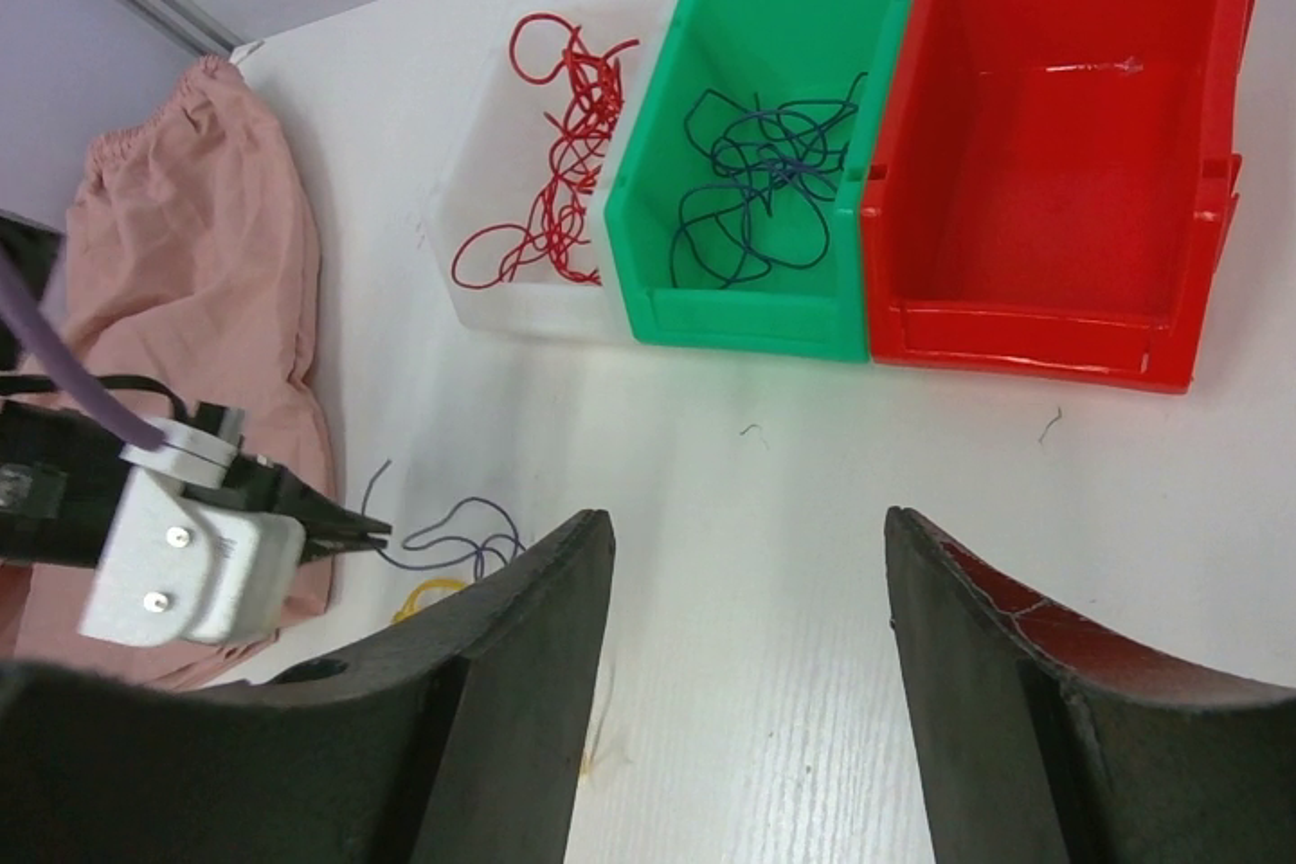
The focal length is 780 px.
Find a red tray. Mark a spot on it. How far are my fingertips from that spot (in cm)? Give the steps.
Where the fingertips would meet: pixel (743, 522), depth ~ 15.0 cm
Red tray: pixel (1050, 198), depth ~ 34.7 cm
Ahead = object depth - fingertip depth = 34.7 - 15.0 = 19.7 cm
Right of the fingertips ~ 13.5 cm
Down from the fingertips ~ -12.2 cm
Total distance = sqrt(ahead**2 + right**2 + down**2) = sqrt(19.7**2 + 13.5**2 + (-12.2)**2) = 26.8 cm
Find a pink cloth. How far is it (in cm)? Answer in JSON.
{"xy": [191, 229], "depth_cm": 61.1}
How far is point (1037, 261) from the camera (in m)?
0.340
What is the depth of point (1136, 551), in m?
0.290
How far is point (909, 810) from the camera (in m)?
0.292
